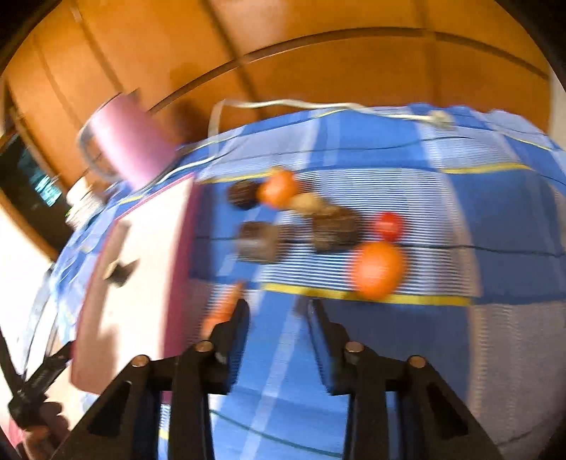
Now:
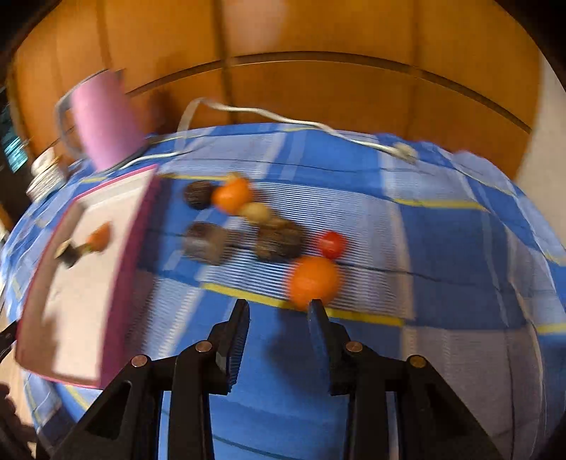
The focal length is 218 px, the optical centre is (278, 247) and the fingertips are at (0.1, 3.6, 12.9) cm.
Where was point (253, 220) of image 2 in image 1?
[305, 211]
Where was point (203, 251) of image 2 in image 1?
[258, 251]
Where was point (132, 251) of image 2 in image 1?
[183, 261]
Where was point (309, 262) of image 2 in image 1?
[369, 248]
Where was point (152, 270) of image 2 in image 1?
[207, 277]
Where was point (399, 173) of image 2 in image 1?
[440, 142]
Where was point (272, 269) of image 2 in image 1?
[332, 260]
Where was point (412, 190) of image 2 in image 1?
[457, 157]
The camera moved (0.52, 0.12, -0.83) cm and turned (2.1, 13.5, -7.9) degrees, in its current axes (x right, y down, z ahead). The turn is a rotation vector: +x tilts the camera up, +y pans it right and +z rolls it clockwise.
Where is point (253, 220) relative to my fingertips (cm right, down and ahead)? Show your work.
Same point in image 1: (305, 211)
Lens distortion: small
Without the rotation = (305, 211) rotated by (-2.1, -13.5, 7.9) degrees = (258, 220)
Disparity in x = 258 - 253 = 5 px, too small to triangulate
Depth ≈ 20.6 cm
Right of the camera = (x - centre x) × depth / focal length = (253 - 278) × 20.6 / 218 = -2.4 cm
Down from the camera = (y - centre y) × depth / focal length = (220 - 247) × 20.6 / 218 = -2.6 cm
From the fingertips = (right, down, depth) - fingertips = (-2.4, -2.6, 20.6) - (0.1, 3.6, 12.9) = (-2.5, -6.2, 7.7) cm
If I closed now, would that point be between the fingertips? no
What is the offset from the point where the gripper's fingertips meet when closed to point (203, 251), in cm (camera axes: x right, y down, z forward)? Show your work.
Same point in image 1: (258, 251)
Lens distortion: small
Without the rotation = (258, 251) rotated by (-2.1, -13.5, 7.9) degrees = (203, 253)
Disparity in y = 253 - 251 = 2 px, too small to triangulate
Depth ≈ 16.9 cm
Right of the camera ≈ -6.0 cm
Down from the camera ≈ 0.3 cm
From the fingertips = (right, down, depth) - fingertips = (-6.0, 0.3, 16.9) - (0.1, 3.6, 12.9) = (-6.1, -3.3, 4.0) cm
If I closed now, would that point be between the fingertips? no
